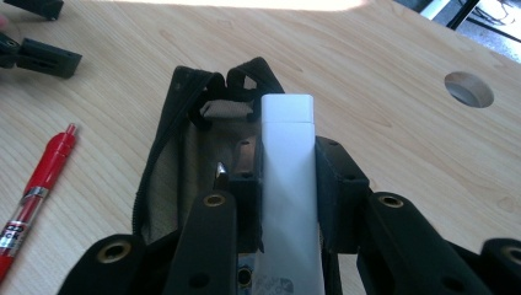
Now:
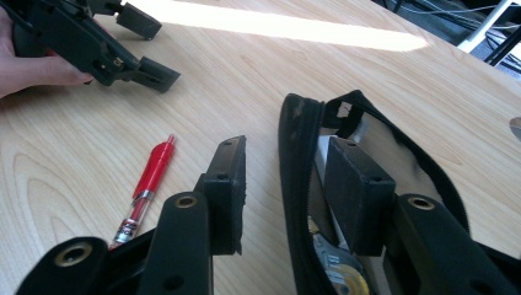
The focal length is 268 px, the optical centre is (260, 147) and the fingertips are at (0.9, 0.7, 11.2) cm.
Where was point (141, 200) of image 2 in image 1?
[31, 198]
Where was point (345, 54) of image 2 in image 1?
[276, 19]
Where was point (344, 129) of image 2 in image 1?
[255, 101]
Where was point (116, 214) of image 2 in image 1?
[4, 215]
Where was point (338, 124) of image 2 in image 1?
[248, 97]
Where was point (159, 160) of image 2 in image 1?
[55, 152]
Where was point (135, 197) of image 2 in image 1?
[24, 195]
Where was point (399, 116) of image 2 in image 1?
[330, 81]
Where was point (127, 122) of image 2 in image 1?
[23, 114]
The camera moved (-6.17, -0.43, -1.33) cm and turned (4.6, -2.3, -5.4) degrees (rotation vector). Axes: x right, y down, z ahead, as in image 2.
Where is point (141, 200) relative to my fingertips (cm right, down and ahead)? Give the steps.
In image 1: (31, 198)
Lens distortion: small
Without the rotation = (31, 198) rotated by (-4.6, 2.3, 5.4) degrees = (41, 197)
Parallax in x = 41 - 141 = -100 px
Pixels from centre = 41 - 260 = -219 px
Depth = (focal length * move right - pixels from centre * move ahead) / parallax = (268 * (-6.17) - (-219) * (-1.33)) / (-100) = (-1653.56 - 291.27) / (-100) = -1944.83 / (-100) = 19.4 cm
Right of the camera = (x - centre x) * depth / focal length = (141 - 260) * 19.4 / 268 = -8.6 cm
Down from the camera = (y - centre y) * depth / focal length = (200 - 147) * 19.4 / 268 = 3.8 cm
Offset = (right, down, depth) - fingertips = (-8.6, 3.8, 19.4) - (0.9, 0.7, 11.2) = (-9.5, 3.1, 8.2) cm
If I closed now, would that point be between the fingertips? no
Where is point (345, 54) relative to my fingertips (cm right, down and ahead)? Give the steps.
In image 1: (276, 19)
Lens distortion: small
Without the rotation = (276, 19) rotated by (-4.6, 2.3, 5.4) degrees = (297, 47)
Parallax in x = 297 - 345 = -48 px
Pixels from centre = 297 - 260 = 37 px
Depth = (focal length * move right - pixels from centre * move ahead) / parallax = (268 * (-6.17) - 37 * (-1.33)) / (-48) = (-1653.56 - (-49.21)) / (-48) = -1604.35 / (-48) = 33.4 cm
Right of the camera = (x - centre x) * depth / focal length = (345 - 260) * 33.4 / 268 = 10.6 cm
Down from the camera = (y - centre y) * depth / focal length = (54 - 147) * 33.4 / 268 = -11.6 cm
Offset = (right, down, depth) - fingertips = (10.6, -11.6, 33.4) - (0.9, 0.7, 11.2) = (9.7, -12.3, 22.2) cm
If I closed now, would that point be between the fingertips? no
